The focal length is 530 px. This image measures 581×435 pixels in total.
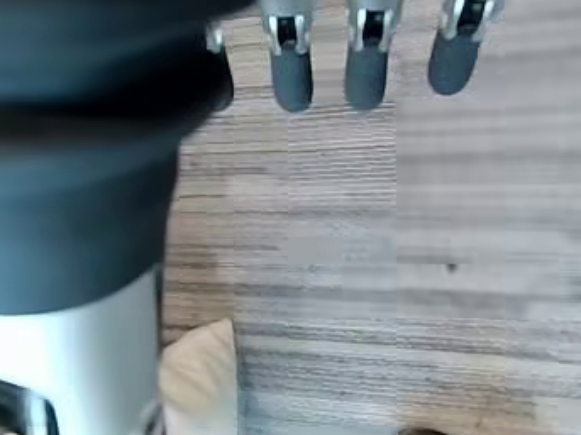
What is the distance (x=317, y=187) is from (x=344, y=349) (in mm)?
190

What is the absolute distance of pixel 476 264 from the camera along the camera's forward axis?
1.897 feet

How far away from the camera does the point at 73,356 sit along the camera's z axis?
0.216 ft

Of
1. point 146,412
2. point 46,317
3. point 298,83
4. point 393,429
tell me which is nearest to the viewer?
point 46,317

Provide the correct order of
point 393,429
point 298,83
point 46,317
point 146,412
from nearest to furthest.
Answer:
point 46,317
point 146,412
point 298,83
point 393,429

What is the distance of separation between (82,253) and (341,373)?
1.872ft

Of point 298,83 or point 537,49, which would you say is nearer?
point 298,83

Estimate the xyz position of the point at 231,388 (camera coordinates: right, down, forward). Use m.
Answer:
(-0.066, 0.192, 0.600)

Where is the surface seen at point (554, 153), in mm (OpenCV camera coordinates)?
(276, -67, 575)

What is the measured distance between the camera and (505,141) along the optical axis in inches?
23.23

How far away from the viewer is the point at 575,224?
55.9 cm

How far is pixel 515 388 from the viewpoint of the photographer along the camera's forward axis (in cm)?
55.0

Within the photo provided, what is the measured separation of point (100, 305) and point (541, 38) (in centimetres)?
64.4

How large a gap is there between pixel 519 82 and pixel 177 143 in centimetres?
61.3

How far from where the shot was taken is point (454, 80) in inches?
7.03

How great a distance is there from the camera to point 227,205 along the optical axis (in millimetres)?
669

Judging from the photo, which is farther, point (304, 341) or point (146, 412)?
point (304, 341)

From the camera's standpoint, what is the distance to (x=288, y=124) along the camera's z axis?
0.665m

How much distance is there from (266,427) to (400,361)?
168mm

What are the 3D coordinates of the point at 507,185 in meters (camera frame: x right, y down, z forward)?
(0.231, -0.034, 0.583)

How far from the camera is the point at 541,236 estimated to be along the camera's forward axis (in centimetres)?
56.6

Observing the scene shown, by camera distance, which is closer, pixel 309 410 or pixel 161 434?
pixel 161 434

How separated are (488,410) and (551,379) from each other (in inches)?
2.65
